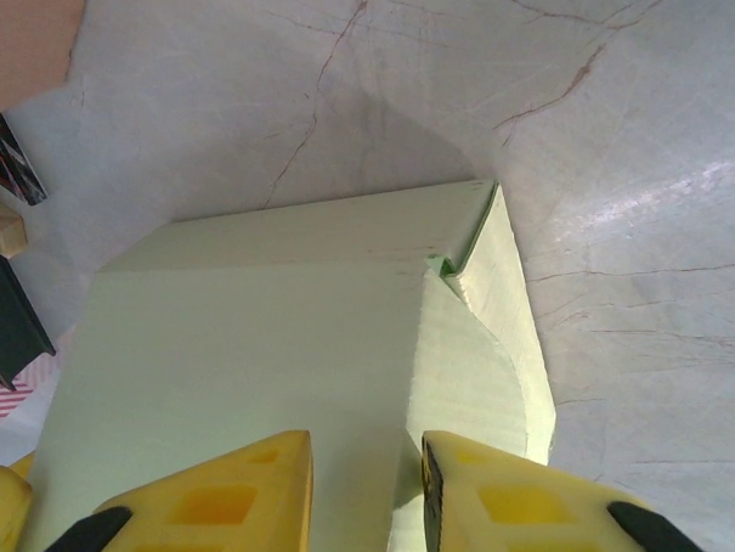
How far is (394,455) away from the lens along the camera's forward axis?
0.092m

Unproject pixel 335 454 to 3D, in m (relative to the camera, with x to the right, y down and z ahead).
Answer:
(-0.007, 0.037, 0.098)

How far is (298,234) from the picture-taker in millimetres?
141

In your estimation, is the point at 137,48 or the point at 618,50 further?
the point at 137,48

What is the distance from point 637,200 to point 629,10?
44 millimetres

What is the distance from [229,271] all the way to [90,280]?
7.80 inches

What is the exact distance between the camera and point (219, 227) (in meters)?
0.175

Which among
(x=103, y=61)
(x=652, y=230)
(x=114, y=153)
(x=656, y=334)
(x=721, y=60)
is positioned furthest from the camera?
(x=114, y=153)

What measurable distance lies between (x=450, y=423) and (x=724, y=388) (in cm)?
9.6

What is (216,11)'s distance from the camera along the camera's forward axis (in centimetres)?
13.2

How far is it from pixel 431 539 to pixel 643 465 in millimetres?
140

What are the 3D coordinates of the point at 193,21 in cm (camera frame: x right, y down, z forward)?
(-5.1, -7.4, 13.7)

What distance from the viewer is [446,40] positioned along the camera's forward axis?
0.113 meters

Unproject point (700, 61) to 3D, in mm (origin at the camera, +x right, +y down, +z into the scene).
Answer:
(67, -43, 96)

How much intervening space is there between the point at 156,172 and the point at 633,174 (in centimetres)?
16.8

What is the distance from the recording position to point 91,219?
236 millimetres

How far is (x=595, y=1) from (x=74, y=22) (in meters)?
0.155

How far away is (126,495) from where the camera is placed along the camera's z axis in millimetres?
66

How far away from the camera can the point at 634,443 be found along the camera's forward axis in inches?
6.99

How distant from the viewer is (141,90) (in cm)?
16.4

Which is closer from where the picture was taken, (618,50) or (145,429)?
(618,50)

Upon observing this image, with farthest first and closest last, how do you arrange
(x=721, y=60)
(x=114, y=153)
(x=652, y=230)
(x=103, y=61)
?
(x=114, y=153)
(x=103, y=61)
(x=652, y=230)
(x=721, y=60)

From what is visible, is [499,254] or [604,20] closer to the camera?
[604,20]
